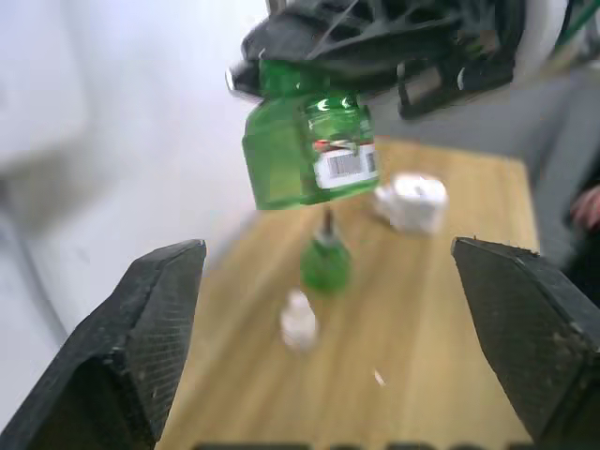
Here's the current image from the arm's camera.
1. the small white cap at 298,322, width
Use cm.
2.7 centimetres.
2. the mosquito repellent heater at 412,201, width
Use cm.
7.4 centimetres.
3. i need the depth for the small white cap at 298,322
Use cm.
28.6 centimetres.
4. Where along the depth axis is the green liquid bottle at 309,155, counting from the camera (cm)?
10.2 centimetres.
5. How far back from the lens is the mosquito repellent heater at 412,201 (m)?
0.377 metres.
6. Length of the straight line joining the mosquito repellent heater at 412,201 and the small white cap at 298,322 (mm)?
177 millimetres.
